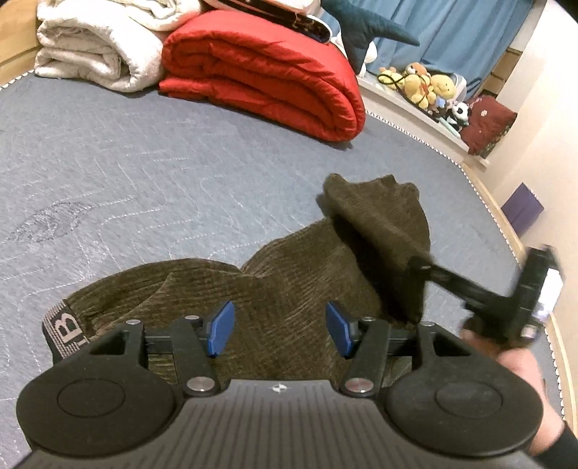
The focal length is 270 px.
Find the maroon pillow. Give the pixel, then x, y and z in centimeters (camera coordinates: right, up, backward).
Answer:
(486,125), at (115.5, 66.2, -109.2)

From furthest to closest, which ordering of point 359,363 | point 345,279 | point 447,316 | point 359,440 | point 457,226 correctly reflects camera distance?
point 457,226, point 447,316, point 345,279, point 359,363, point 359,440

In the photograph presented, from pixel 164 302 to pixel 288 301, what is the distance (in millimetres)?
148

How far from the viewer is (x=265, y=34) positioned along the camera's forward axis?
1.631 ft

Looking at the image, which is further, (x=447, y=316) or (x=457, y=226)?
(x=457, y=226)

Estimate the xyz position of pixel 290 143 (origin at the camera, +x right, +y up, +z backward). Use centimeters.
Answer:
(2.1, 25.1, -65.8)

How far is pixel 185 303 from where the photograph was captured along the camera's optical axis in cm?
27.7

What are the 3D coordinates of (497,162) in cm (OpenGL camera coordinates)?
(132.3, 48.4, -120.8)

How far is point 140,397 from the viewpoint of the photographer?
52 millimetres

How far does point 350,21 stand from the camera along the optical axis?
60.4 centimetres

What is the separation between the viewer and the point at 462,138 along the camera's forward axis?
4.097 ft

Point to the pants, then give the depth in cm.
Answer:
(289, 289), 33.9 cm

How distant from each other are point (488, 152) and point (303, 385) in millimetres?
1755

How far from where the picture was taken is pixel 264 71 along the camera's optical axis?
0.562m

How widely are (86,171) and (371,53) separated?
126.8 centimetres

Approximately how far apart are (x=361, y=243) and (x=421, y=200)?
1.419 feet

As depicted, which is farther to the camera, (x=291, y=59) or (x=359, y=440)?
(x=291, y=59)

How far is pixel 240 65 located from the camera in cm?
55.0

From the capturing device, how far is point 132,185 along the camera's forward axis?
38.1cm
